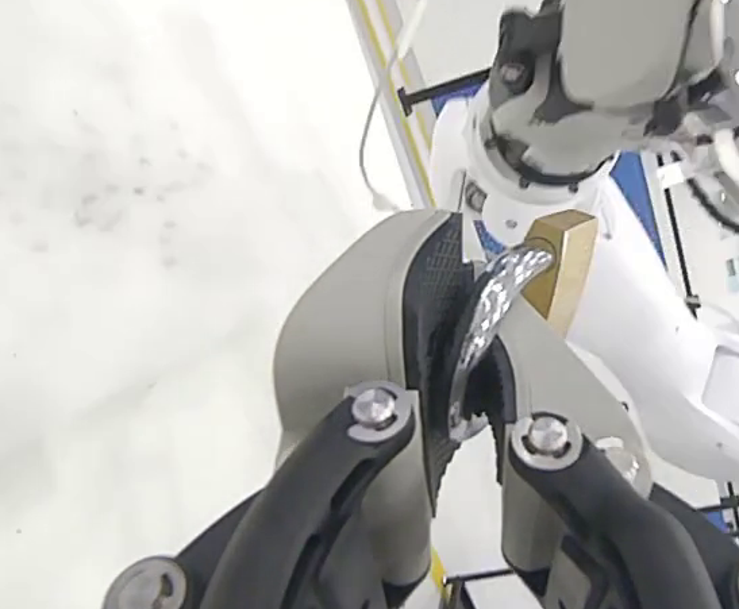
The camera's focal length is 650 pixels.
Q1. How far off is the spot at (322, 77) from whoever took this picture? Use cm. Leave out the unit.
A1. 53.1

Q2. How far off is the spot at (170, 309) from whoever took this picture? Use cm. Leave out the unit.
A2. 30.6

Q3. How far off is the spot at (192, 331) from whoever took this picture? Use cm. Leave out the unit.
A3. 31.7

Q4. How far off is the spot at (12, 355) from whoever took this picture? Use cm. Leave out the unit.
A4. 22.9

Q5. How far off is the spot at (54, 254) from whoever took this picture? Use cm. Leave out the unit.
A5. 25.2

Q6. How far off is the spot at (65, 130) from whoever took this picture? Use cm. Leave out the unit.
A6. 26.6

